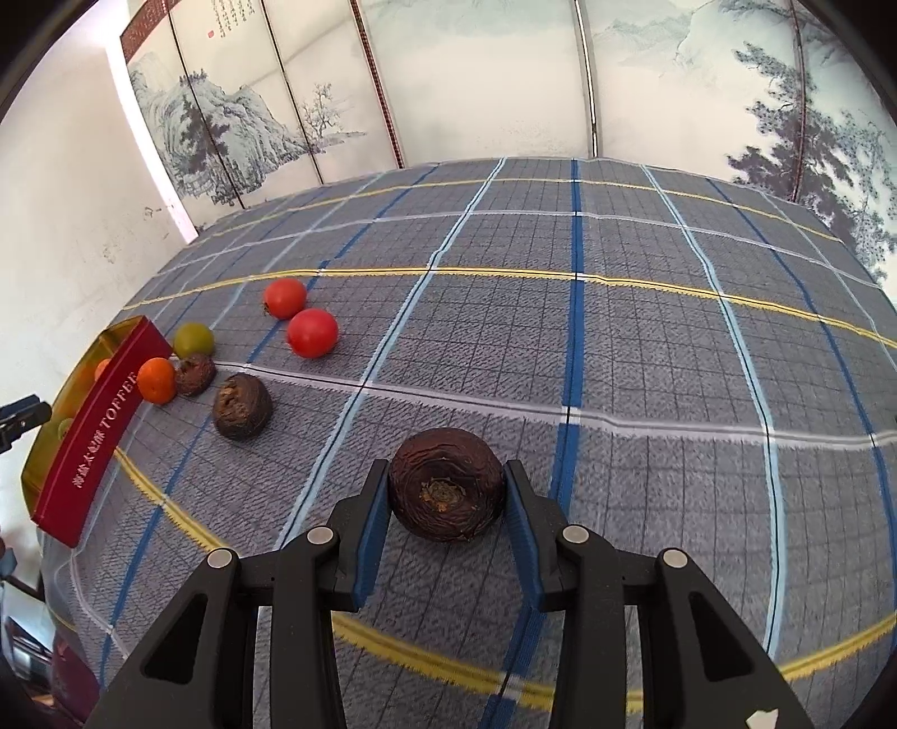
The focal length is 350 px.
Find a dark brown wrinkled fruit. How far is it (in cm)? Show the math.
Position in the image: (447, 479)
Edge pixels: (388, 484), (504, 484)
Size in the image = 504 − 388 = 116 px
Actual size ≈ 3.7 cm
Distance from the camera = focal length × actual size ÷ size in the image = 350 × 3.7 ÷ 116 = 11.2 cm
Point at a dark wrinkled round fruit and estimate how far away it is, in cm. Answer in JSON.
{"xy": [194, 373], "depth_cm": 20.2}
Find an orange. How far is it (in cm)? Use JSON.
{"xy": [157, 388], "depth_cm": 19.8}
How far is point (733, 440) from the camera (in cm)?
11.4
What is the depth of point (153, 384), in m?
0.20
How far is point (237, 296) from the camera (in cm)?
30.2
